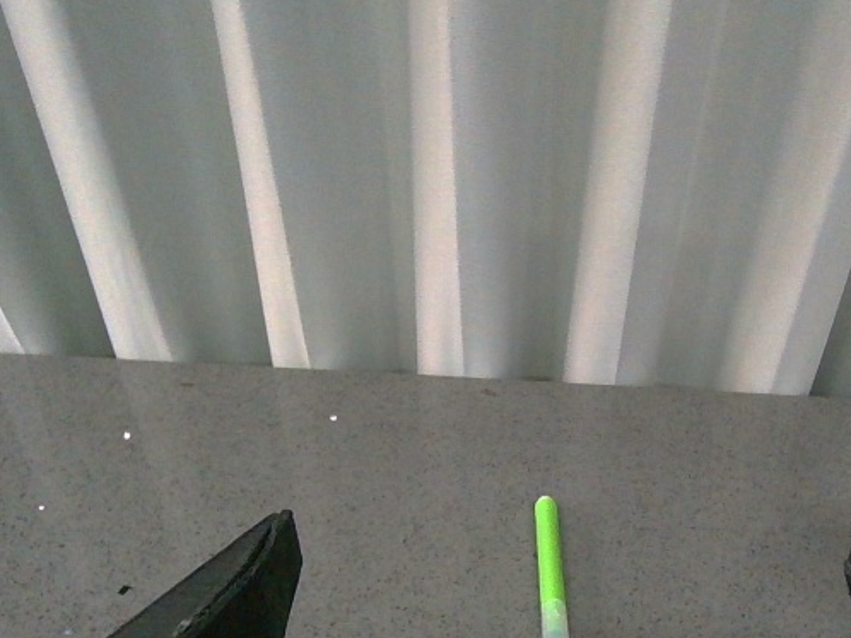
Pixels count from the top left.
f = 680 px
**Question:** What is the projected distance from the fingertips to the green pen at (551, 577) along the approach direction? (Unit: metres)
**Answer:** 0.245 m

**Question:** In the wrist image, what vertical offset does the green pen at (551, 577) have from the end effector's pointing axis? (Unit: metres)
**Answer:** down 0.249 m

